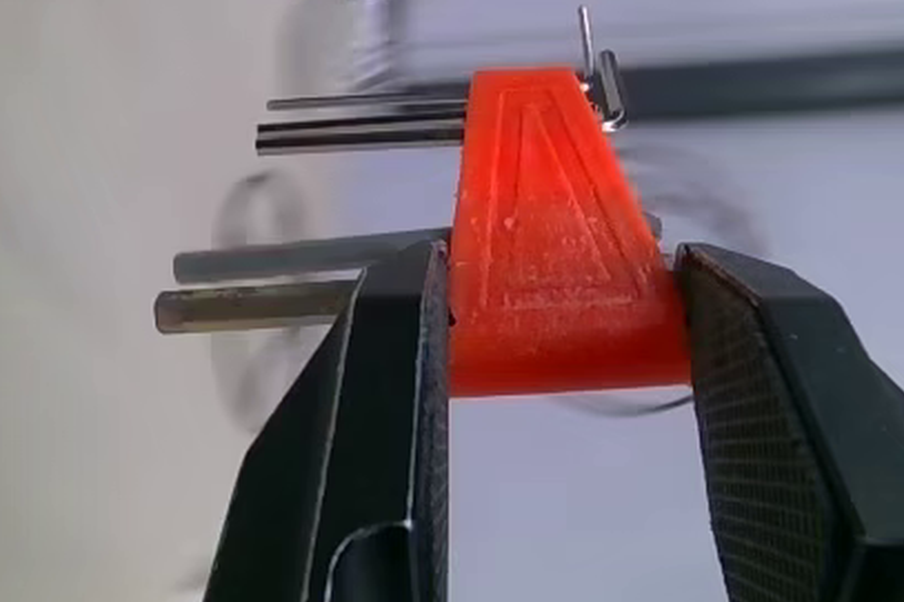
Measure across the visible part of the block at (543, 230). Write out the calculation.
True span ~ 2.4 cm
Edge pixels: (453, 234), (652, 227)
Span in the image = sqrt((652 - 453)**2 + (234 - 227)**2) = 199 px
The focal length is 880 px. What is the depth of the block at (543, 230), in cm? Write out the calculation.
Depth = focal length * true span / span in the image = 880 * 2.4 / 199 = 10.6 cm
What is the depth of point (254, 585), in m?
0.058
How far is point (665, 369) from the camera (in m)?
0.095
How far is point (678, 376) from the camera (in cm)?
9.5
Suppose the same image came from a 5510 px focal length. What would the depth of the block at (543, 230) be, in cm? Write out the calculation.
Depth = focal length * true span / span in the image = 5510 * 2.4 / 199 = 66.5 cm
